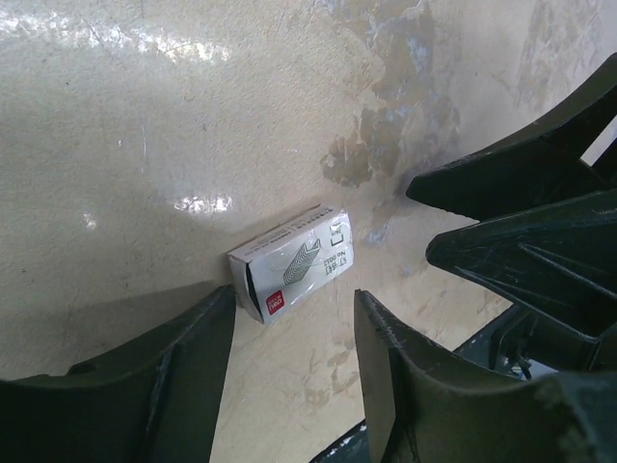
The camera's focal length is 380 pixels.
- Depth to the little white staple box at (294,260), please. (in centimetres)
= 15.8
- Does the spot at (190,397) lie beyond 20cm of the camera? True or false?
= False.
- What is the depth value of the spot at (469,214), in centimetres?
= 21.5
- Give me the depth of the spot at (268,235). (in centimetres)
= 15.9
